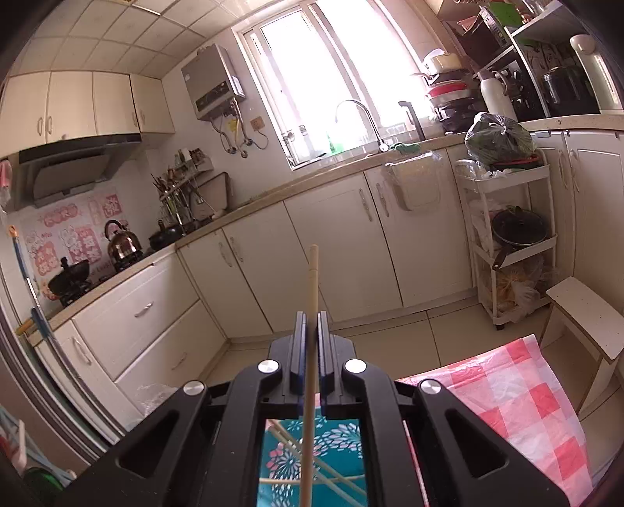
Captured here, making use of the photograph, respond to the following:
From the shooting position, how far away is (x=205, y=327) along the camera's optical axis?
4.346 feet

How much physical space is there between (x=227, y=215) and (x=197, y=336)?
0.722m

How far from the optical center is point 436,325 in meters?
0.973

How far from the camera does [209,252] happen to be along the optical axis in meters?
1.227

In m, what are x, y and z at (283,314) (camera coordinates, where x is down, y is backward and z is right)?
(0.291, -1.276, -0.156)

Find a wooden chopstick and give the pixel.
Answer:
(312, 280)

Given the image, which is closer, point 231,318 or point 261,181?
point 231,318

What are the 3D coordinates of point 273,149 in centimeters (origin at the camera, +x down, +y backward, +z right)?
(-74.6, -147.0, -26.0)

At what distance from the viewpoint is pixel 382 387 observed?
0.068 meters

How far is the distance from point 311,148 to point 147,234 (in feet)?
4.667

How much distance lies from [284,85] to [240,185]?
0.802 meters

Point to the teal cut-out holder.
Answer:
(348, 460)

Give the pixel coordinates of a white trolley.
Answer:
[525, 249]

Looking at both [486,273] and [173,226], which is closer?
[486,273]

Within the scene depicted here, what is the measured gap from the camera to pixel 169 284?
3.818 ft

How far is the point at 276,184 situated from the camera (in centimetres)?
154.8

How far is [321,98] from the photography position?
1.339 meters

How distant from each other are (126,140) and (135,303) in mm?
995

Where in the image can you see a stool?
[585, 312]

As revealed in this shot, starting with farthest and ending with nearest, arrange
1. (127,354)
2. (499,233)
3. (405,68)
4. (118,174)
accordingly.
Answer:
1. (118,174)
2. (405,68)
3. (127,354)
4. (499,233)

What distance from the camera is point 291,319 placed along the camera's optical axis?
1.281 m
